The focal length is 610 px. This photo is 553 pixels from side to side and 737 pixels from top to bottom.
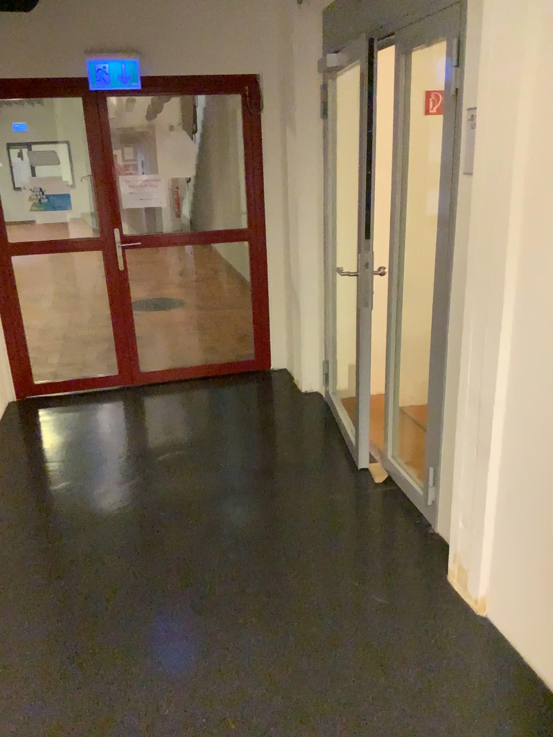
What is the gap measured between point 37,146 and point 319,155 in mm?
1837

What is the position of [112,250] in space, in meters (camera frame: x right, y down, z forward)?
(-1.12, -0.76, 4.20)

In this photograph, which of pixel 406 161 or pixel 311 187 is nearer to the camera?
pixel 406 161

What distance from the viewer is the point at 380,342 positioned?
9.92 feet

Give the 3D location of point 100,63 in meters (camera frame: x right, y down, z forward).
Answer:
(-1.08, -1.83, 3.77)

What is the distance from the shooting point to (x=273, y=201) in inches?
171

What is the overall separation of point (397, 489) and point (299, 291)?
68.3 inches

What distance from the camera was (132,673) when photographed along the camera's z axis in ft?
6.52

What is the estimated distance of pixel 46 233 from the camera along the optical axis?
13.4 ft

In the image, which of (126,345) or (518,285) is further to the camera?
(126,345)

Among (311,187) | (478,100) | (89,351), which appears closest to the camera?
(478,100)

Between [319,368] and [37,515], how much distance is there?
2034 millimetres

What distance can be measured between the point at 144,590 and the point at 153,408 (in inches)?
74.0

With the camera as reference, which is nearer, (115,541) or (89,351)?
(115,541)

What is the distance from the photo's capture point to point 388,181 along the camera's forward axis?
2803mm

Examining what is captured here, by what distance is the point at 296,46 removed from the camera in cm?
382

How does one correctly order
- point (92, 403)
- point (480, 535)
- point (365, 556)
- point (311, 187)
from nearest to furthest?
point (480, 535)
point (365, 556)
point (311, 187)
point (92, 403)

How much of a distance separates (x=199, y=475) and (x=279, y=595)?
1.06 metres

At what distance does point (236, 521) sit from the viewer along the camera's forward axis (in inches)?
111

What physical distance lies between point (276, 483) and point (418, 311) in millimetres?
1130

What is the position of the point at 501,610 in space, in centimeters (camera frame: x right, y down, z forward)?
(75, 83, 204)

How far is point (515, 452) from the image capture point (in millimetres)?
1889

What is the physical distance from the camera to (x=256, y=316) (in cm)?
459
